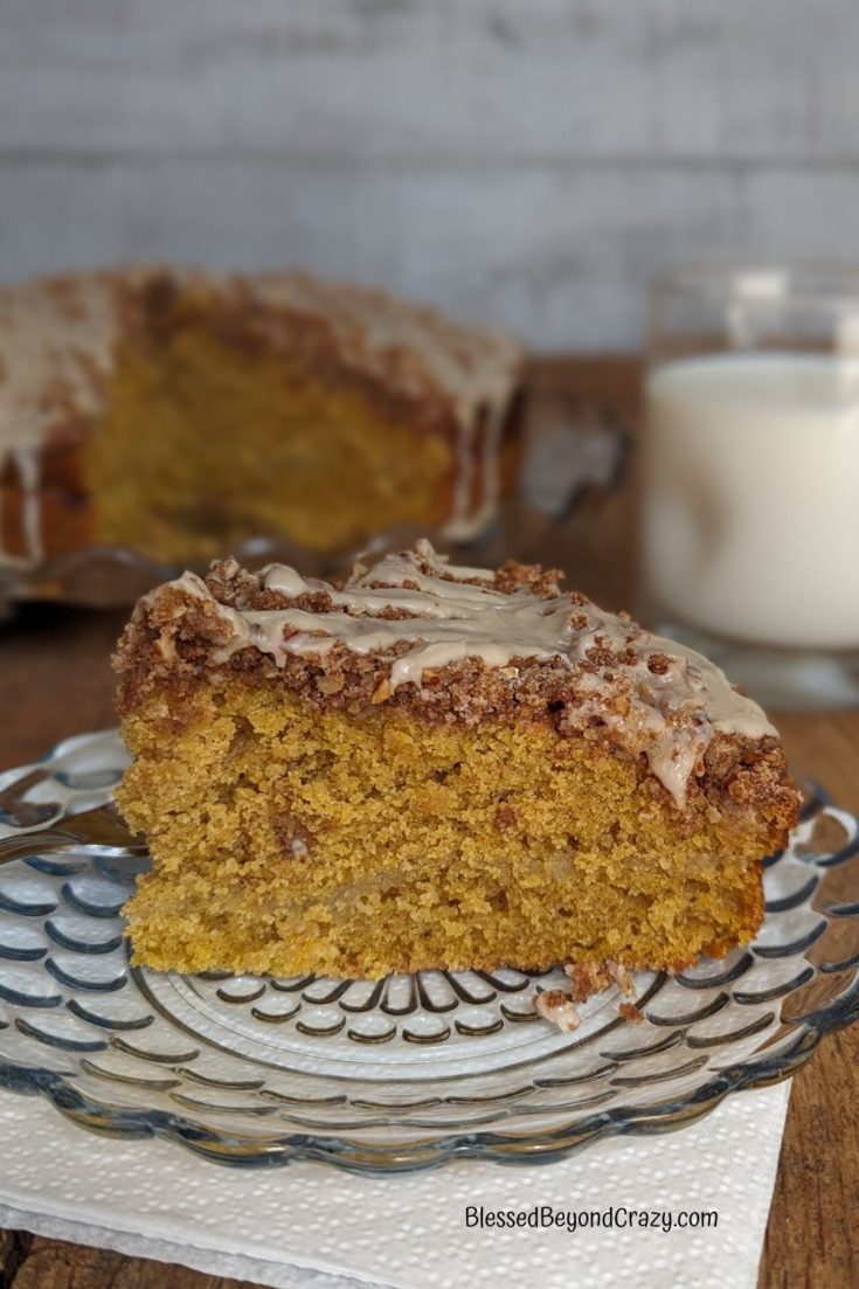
Figure out the length of the slice of cake @ (436,778). (Unit: centimeters)
11.0 cm.
